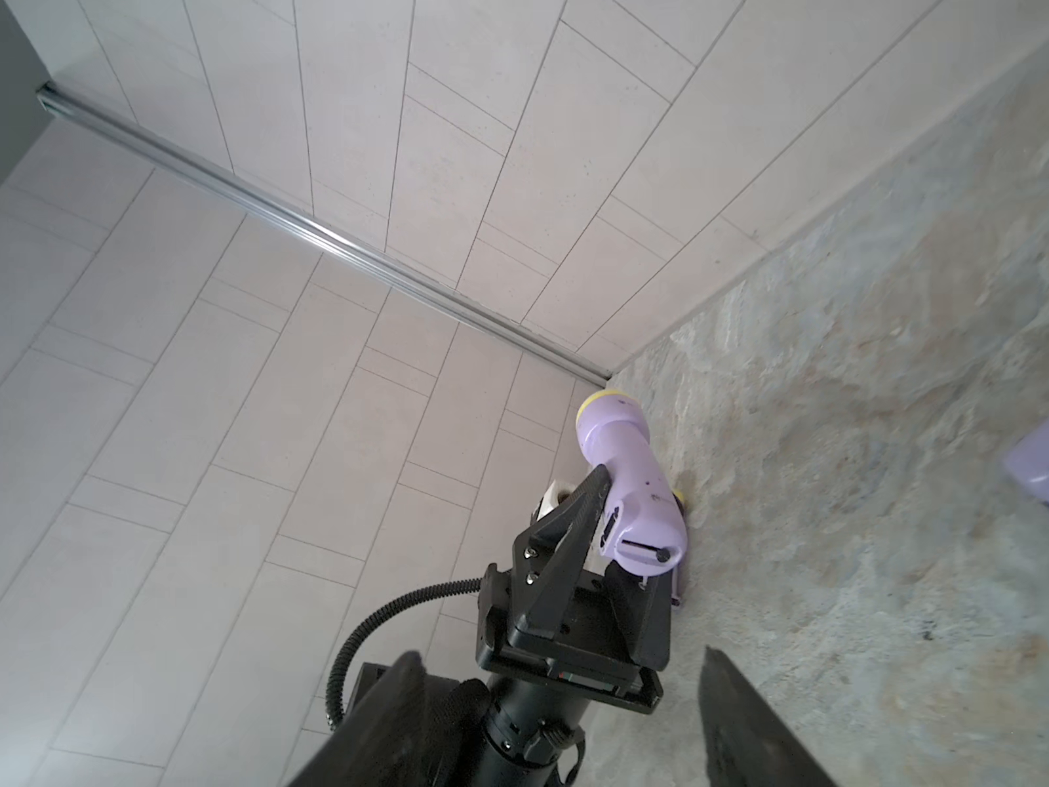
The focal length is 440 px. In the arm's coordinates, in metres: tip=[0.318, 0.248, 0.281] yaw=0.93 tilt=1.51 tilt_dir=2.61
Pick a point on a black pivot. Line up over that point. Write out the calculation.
Black pivot: pixel (662, 555)
Where the gripper would land: right of the picture
Gap right in the picture ≈ -0.039 m
Gap up in the picture ≈ 0.089 m
Picture right, in the arm's axes = (cos(yaw), sin(yaw)) = (cos(0.93), sin(0.93)) = (0.598, 0.802)
Picture up, in the arm's axes = (-sin(yaw), cos(yaw)) = (-0.802, 0.598)
Move = gap right × picture right + gap up × picture up = -0.039 × (0.598, 0.802) + 0.089 × (-0.802, 0.598) = (-0.095, 0.022) m
New position = tip + move = (0.318, 0.248) + (-0.095, 0.022) = (0.223, 0.270) m
Length of the move = √((-0.095)² + 0.022²) = 0.098 m
Lined up before moving (within 0.02 m)? 0.098 ≥ 0.02, so no
